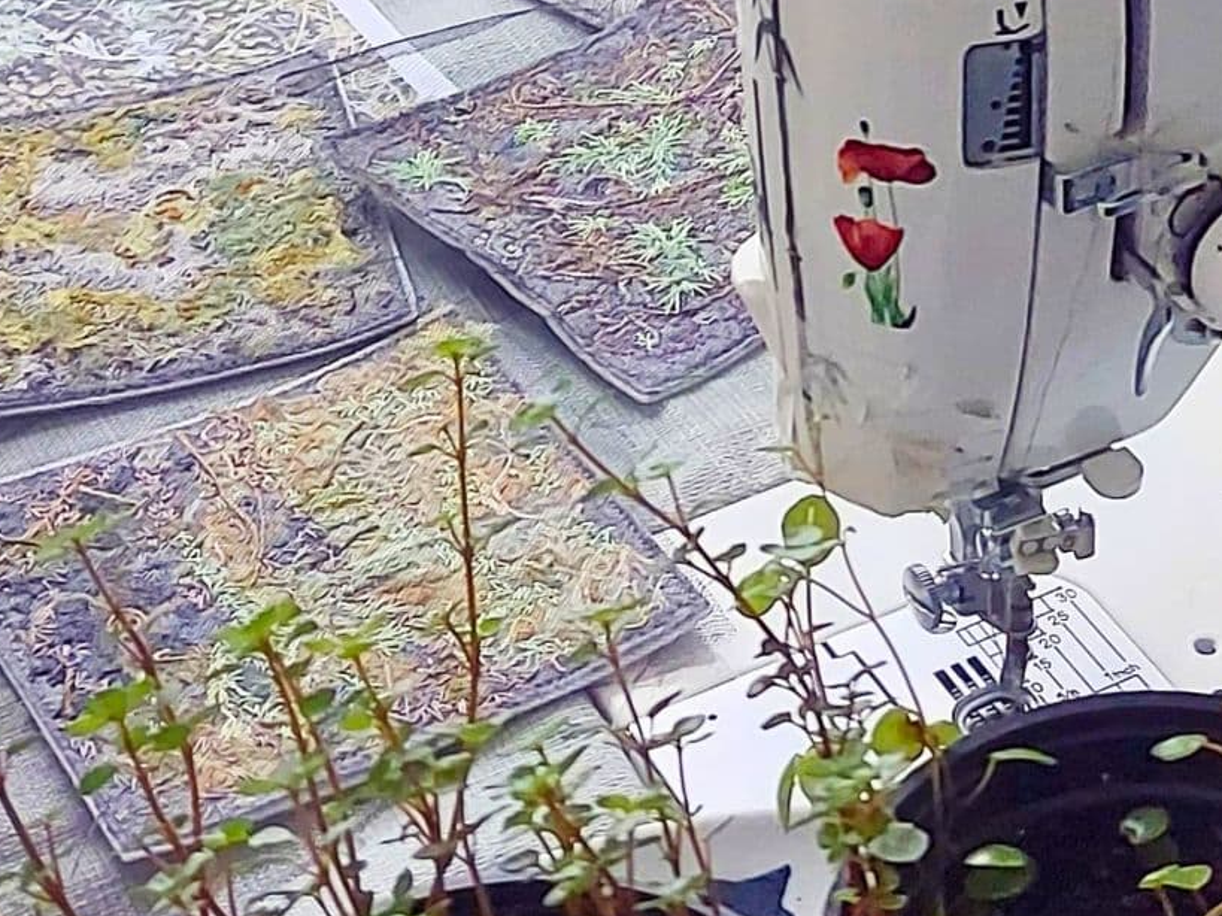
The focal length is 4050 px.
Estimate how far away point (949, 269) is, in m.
0.874
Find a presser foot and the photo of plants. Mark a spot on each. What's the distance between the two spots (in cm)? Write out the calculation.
Presser foot: pixel (998, 585), depth ~ 92.7 cm
Photo of plants: pixel (315, 549), depth ~ 104.1 cm
Difference across the image ~ 17.4 cm
Depth difference = 104.1 - 92.7 = 11.4 cm
Distance = sqrt(difference across the image**2 + depth difference**2) = sqrt(17.4**2 + 11.4**2) = 20.8 cm
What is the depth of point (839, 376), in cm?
89.3
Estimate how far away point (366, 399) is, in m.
1.091
